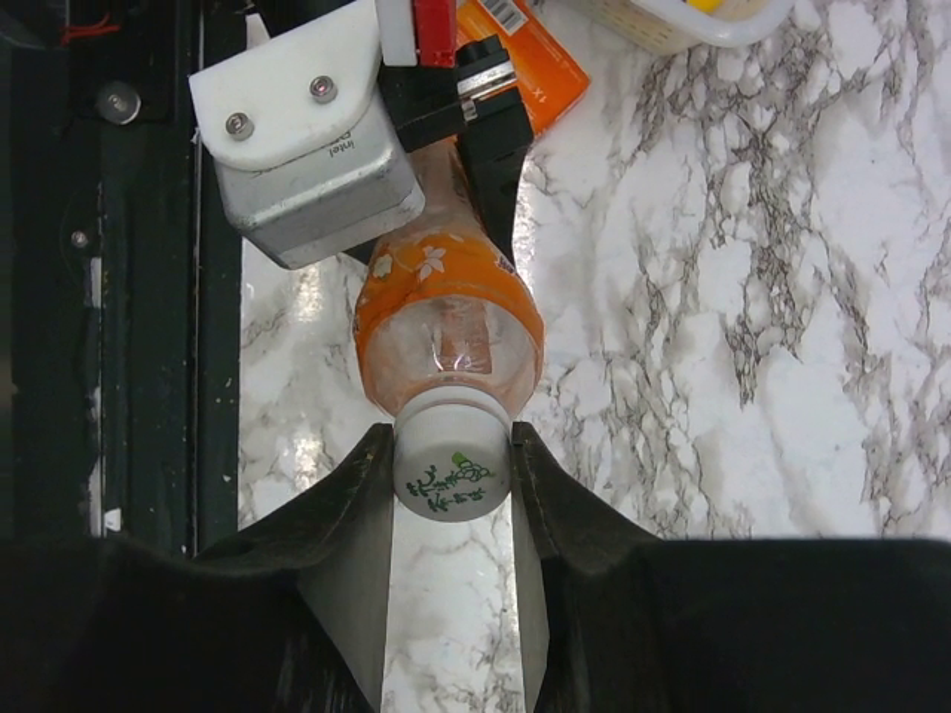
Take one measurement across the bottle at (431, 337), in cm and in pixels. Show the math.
Real span ~ 5.4 cm
Edges: (358, 360), (533, 307)
Span in pixels = sqrt((533 - 358)**2 + (360 - 307)**2) = 183 px
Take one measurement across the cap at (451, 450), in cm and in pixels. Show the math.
Real span ~ 3.2 cm
Edges: (450, 520), (453, 387)
Span in pixels = sqrt((453 - 450)**2 + (520 - 387)**2) = 133 px
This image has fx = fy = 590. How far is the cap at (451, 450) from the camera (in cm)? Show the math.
Distance = focal length * real span / span in pixels = 590 * 3.2 / 133 = 14.2 cm
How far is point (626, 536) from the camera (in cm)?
7.8
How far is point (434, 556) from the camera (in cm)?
43.5
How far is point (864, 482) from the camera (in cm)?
44.8
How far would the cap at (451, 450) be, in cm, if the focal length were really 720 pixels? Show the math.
Distance = focal length * real span / span in pixels = 720 * 3.2 / 133 = 17.3 cm
